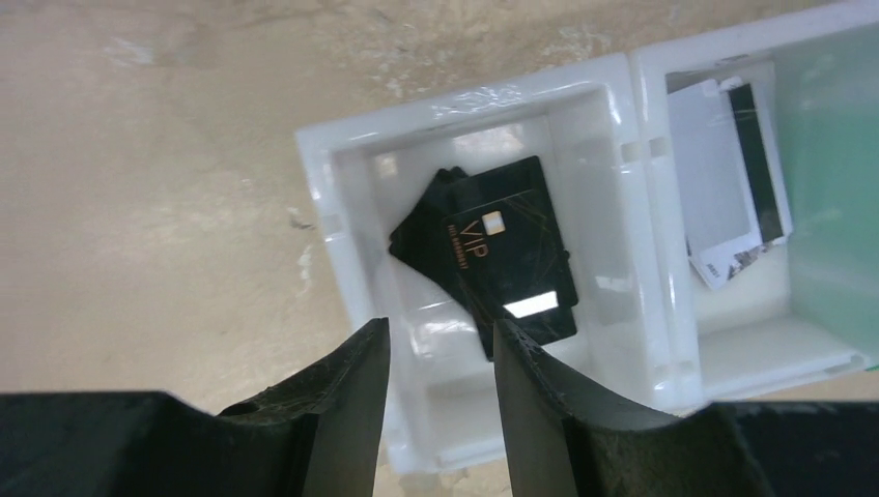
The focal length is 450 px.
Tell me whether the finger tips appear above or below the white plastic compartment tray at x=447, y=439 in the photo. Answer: above
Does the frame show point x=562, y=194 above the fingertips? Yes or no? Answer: yes
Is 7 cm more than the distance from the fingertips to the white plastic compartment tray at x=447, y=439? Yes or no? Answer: no
